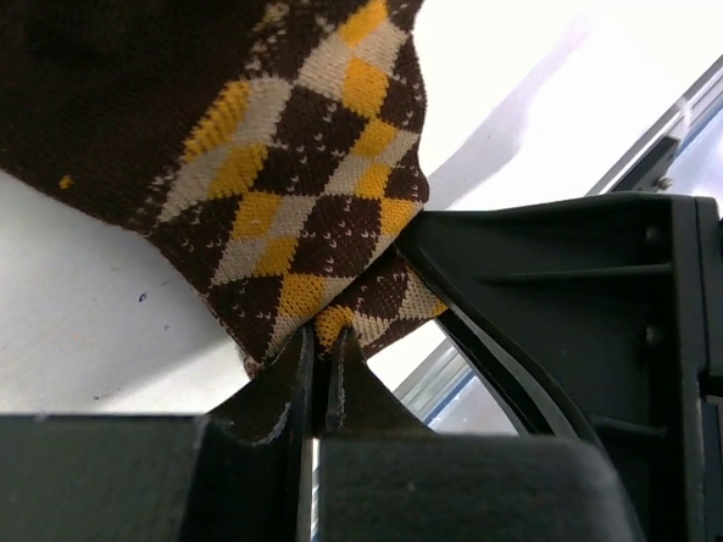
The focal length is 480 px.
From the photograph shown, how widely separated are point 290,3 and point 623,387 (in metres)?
0.112

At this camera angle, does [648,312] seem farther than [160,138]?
Yes

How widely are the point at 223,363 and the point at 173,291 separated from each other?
0.038 metres

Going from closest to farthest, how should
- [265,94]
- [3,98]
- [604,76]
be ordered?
[3,98]
[265,94]
[604,76]

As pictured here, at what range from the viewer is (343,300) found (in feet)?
0.457

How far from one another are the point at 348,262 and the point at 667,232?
0.273 feet

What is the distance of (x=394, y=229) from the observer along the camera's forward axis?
0.142m

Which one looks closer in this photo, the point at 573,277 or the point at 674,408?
the point at 674,408

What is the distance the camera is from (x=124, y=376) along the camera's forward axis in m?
0.121

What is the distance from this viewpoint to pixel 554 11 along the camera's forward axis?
16.5 centimetres

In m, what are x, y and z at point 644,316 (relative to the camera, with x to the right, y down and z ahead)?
(0.073, 0.012, 0.124)

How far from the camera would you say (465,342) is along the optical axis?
159 millimetres

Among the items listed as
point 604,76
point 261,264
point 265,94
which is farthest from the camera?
point 604,76

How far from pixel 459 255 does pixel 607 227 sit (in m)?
0.042

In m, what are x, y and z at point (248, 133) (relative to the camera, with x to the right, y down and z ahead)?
(-0.022, -0.027, 0.093)

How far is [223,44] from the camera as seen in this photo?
82mm

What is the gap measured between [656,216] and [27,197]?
0.474ft

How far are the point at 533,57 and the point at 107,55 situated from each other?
0.484 feet

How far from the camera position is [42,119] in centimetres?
7.3

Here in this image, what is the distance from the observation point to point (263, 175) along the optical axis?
0.104m

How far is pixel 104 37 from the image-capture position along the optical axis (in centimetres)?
7.3

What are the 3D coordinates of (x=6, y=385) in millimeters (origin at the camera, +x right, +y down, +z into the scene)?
(-76, 24, 98)

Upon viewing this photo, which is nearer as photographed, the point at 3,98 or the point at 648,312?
the point at 3,98
